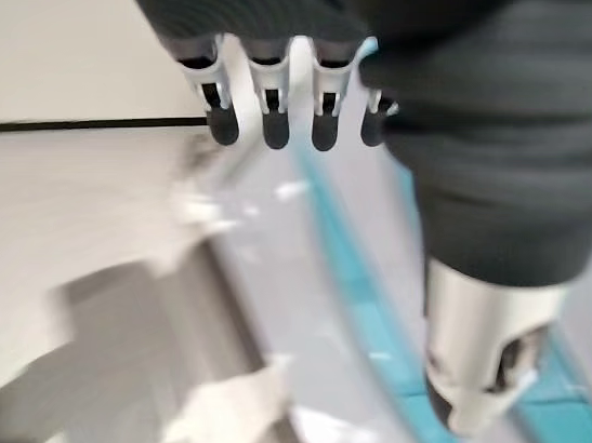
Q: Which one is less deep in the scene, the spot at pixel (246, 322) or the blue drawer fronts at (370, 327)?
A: blue drawer fronts at (370, 327)
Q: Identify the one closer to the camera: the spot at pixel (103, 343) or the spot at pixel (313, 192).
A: spot at pixel (313, 192)
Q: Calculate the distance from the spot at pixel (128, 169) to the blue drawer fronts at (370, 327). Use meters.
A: 0.535
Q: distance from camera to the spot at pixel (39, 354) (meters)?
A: 0.464
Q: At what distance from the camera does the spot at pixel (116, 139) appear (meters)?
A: 0.647
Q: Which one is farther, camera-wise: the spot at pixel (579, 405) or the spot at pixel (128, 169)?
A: spot at pixel (128, 169)
